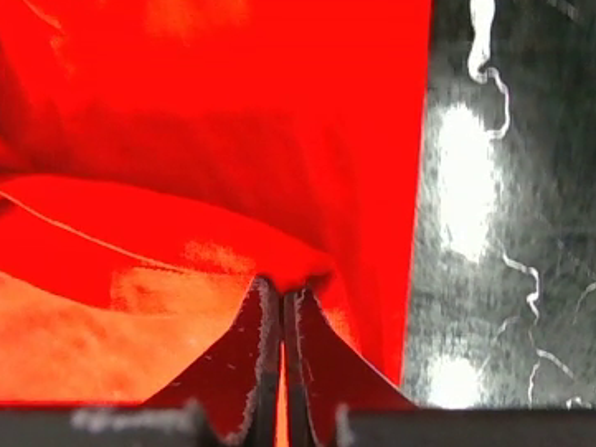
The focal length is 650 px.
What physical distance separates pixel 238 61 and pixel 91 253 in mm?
79

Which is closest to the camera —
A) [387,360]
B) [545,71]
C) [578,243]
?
[545,71]

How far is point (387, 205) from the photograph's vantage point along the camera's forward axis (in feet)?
0.645

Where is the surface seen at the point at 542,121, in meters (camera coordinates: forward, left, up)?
(0.181, -0.069, 0.029)

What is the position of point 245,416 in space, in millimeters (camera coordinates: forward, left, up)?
(74, 6, -22)

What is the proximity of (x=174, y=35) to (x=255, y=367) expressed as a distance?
122mm

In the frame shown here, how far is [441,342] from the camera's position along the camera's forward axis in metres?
0.232

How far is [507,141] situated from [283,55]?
6.9 cm

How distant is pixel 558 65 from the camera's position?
0.565 feet

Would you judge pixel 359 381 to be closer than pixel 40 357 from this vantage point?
Yes

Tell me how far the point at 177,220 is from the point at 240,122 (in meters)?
0.036

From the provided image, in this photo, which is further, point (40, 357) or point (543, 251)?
point (40, 357)

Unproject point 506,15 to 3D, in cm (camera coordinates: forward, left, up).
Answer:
(16.9, -5.5, 5.5)

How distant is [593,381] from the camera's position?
22.5 centimetres

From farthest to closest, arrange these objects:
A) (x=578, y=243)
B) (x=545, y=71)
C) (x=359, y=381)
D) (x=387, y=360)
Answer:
(x=387, y=360) → (x=578, y=243) → (x=545, y=71) → (x=359, y=381)

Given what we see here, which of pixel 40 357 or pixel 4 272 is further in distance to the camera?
pixel 40 357

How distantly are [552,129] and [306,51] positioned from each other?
0.072 metres

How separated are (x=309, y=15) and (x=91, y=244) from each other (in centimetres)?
10.0

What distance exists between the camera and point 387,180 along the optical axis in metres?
0.193

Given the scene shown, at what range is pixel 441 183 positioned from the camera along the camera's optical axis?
19.9 cm

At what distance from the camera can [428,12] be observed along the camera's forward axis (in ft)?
0.555

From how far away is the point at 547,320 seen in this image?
216 mm

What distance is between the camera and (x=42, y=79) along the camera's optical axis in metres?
0.203
